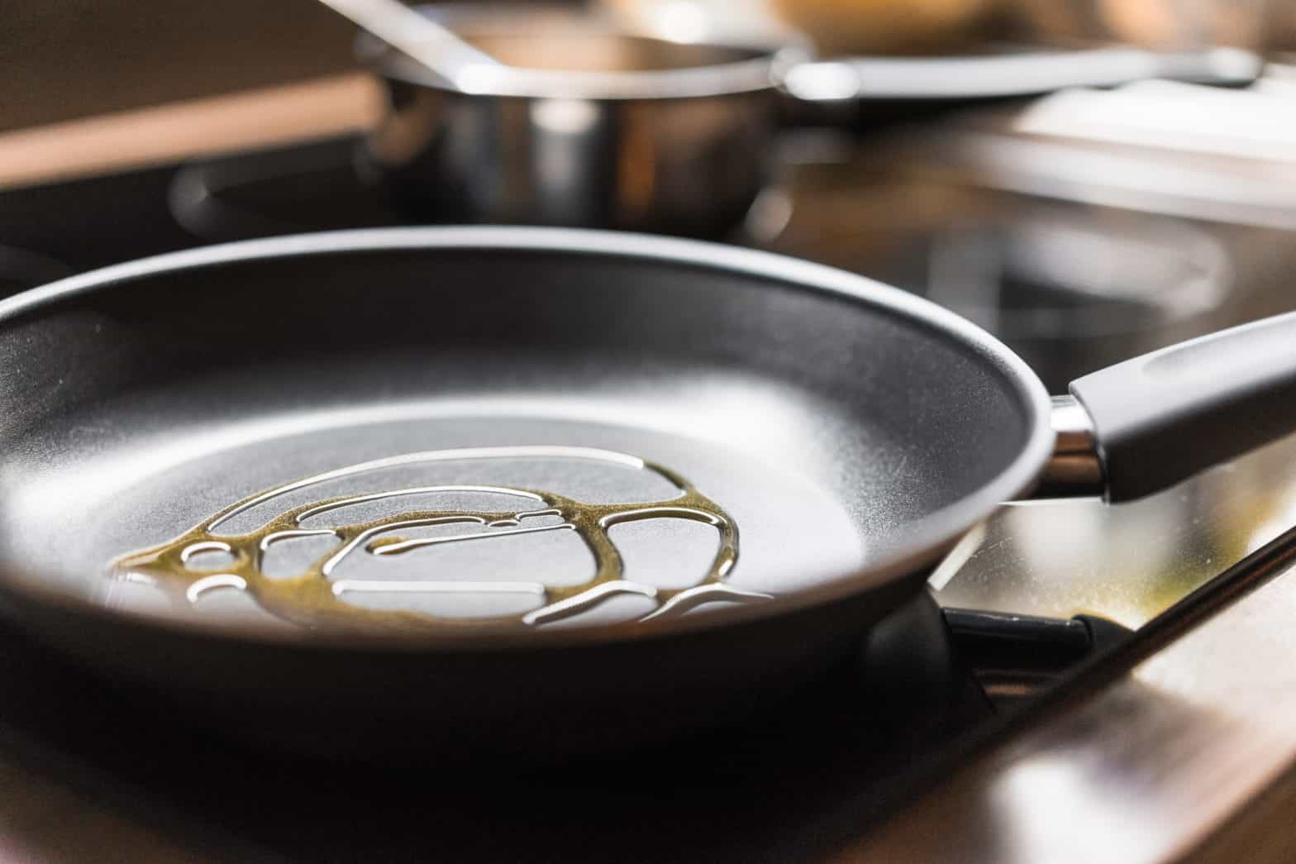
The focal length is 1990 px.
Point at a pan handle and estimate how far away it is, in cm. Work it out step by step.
Pixel: (1012, 72)
Edges: (783, 83), (1261, 64)
Size in the image = sqrt((1261 - 783)^2 + (83 - 64)^2) = 478 px
Actual size: about 17.6 cm
Distance = focal length * actual size / size in the image = 1990 * 17.6 / 478 = 73.3 cm
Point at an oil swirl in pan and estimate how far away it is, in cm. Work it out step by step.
Pixel: (380, 540)
Edges: (111, 565), (737, 540)
Size in the image = sqrt((737 - 111)^2 + (565 - 540)^2) = 626 px
Actual size: about 13.6 cm
Distance = focal length * actual size / size in the image = 1990 * 13.6 / 626 = 43.2 cm
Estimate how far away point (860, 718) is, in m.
0.404
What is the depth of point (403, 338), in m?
0.538
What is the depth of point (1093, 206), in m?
0.768
